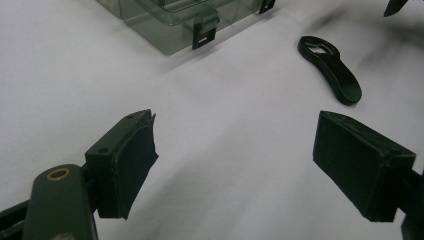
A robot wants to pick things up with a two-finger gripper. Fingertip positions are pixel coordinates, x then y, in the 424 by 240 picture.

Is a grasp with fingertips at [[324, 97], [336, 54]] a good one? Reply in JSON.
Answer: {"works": false, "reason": "slips"}

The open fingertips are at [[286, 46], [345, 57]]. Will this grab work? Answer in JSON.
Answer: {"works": true}

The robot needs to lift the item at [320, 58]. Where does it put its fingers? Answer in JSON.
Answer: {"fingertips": [[293, 65], [365, 81]]}

